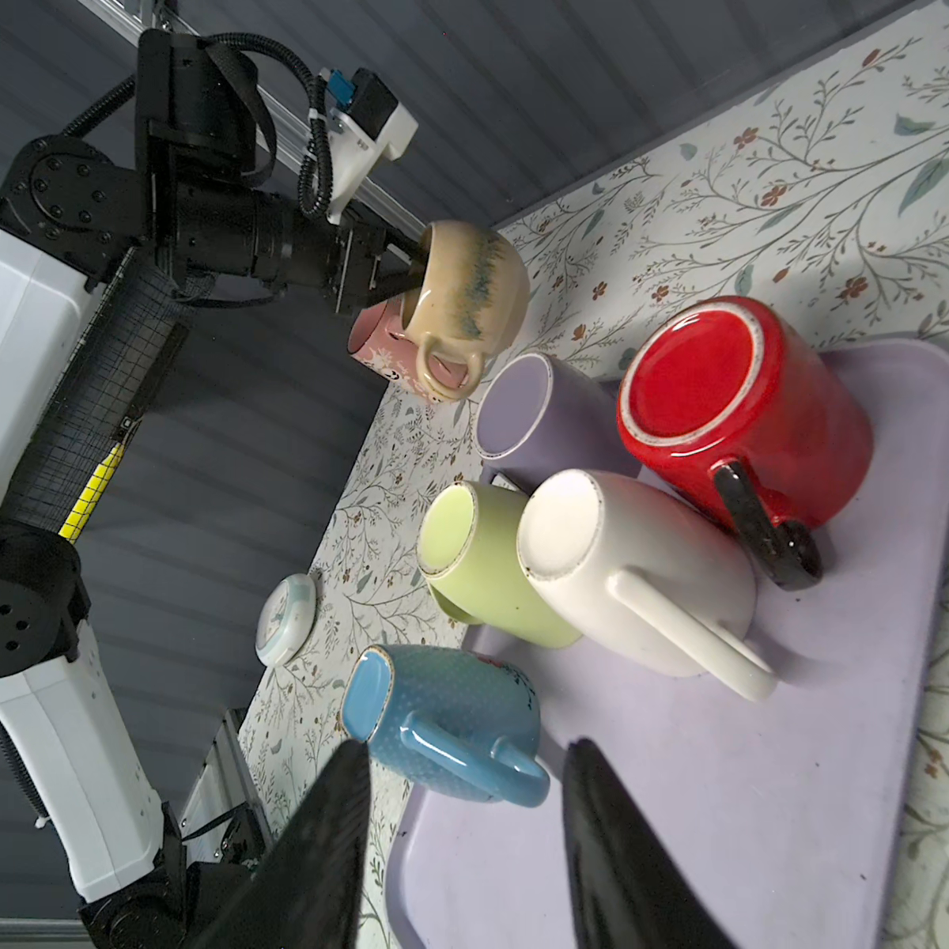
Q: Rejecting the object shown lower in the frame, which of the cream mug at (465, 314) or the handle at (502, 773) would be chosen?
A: the cream mug
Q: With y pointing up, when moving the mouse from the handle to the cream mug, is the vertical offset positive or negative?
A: positive
